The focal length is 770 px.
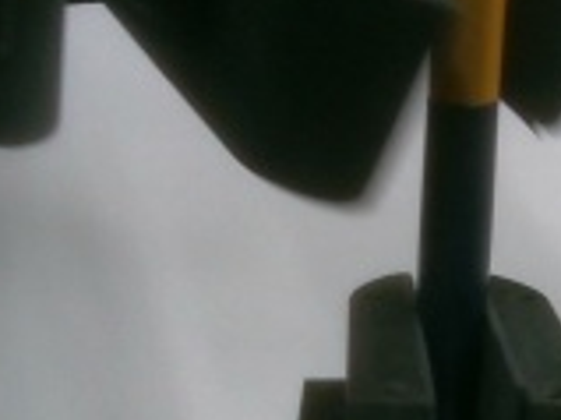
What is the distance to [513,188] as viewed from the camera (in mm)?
311

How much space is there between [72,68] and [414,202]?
7.34 inches

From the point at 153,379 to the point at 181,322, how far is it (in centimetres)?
2.5

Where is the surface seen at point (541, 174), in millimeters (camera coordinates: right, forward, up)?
(111, 319, 15)

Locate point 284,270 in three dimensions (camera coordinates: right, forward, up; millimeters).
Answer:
(2, 276, -22)

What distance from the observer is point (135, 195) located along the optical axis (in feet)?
1.03

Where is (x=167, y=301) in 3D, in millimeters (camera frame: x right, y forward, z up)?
(-38, 266, -32)

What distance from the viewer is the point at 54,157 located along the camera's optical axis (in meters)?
0.33

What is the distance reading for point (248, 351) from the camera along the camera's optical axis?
0.810 feet

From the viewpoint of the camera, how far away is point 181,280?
274 mm

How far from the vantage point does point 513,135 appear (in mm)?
342

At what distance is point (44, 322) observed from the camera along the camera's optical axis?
260 mm

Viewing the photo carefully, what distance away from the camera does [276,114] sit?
2.73 inches

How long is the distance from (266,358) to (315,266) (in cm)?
4.6

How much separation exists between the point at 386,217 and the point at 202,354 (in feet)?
0.31

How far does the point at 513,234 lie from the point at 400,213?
0.04 m

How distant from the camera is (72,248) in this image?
0.29 meters
